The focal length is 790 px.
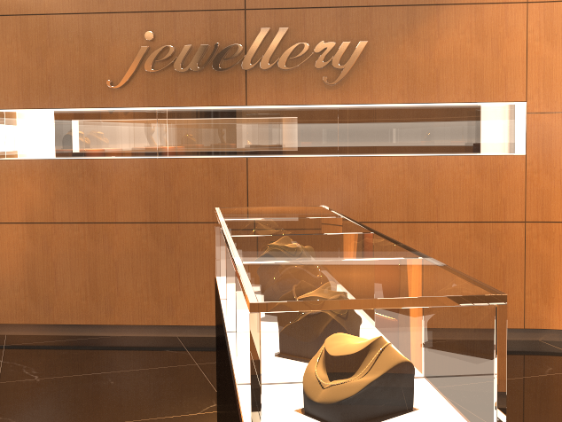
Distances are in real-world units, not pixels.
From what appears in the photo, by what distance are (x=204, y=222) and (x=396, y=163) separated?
5.19ft

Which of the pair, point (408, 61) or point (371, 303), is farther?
point (408, 61)

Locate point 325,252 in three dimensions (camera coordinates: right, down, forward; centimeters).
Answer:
(14, 13, 254)

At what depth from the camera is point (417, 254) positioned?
8.07 ft

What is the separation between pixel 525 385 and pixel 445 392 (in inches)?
139

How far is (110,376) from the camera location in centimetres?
534

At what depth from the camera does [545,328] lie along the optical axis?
20.1 feet

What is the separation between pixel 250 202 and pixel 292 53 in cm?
121

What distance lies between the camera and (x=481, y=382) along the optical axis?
1846mm

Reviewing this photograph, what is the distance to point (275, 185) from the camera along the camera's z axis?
617 centimetres

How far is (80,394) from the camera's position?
16.3 feet

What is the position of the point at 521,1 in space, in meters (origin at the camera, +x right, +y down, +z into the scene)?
(1.82, -1.58, 5.91)

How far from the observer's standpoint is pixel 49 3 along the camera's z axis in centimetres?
617

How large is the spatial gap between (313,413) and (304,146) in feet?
14.5

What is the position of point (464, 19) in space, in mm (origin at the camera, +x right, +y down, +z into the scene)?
(1398, -1452, 5953)

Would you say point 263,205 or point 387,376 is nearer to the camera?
point 387,376

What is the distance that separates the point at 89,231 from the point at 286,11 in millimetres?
2348

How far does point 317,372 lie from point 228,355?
0.99m

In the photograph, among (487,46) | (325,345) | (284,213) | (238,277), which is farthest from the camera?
(487,46)

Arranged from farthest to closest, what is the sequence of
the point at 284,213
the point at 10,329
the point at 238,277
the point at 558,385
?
1. the point at 10,329
2. the point at 558,385
3. the point at 284,213
4. the point at 238,277

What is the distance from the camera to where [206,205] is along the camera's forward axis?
6.23 metres

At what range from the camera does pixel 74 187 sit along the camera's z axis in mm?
6289

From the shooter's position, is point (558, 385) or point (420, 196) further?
point (420, 196)
